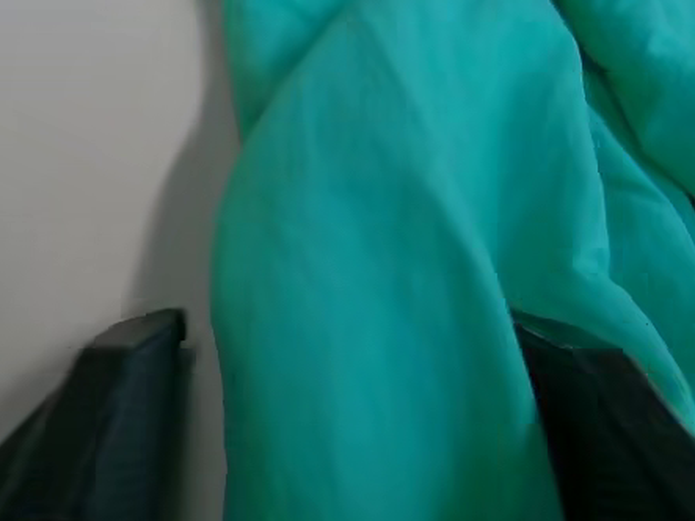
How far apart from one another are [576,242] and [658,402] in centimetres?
4.0

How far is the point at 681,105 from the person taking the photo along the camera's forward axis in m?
0.139

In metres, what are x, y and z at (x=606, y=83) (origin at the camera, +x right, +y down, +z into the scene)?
(0.062, -0.043, 0.156)

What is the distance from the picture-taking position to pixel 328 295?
0.077 m

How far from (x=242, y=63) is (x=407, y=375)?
0.089 meters

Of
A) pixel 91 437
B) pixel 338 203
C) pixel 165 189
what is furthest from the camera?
pixel 165 189

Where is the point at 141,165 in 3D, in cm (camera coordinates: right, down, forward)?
(-4.1, -1.9, 12.0)

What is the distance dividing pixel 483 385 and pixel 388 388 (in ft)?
0.038

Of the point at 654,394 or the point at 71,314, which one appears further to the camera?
the point at 71,314

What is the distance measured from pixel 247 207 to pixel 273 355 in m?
0.024

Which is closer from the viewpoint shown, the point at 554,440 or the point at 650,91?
the point at 554,440

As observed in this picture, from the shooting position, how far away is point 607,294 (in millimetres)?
97

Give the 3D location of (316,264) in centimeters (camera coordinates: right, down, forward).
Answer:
(-0.4, 0.1, 7.9)

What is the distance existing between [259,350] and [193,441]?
0.073 ft

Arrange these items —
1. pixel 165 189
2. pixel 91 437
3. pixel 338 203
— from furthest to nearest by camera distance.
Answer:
pixel 165 189, pixel 338 203, pixel 91 437

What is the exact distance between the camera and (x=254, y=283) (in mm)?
80

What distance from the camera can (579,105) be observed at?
4.67 inches

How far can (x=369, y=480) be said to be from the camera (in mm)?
68

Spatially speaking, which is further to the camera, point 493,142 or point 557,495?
point 493,142

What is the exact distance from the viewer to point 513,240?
0.108 metres

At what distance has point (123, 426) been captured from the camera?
0.211 ft

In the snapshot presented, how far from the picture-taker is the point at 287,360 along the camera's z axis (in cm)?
7.4
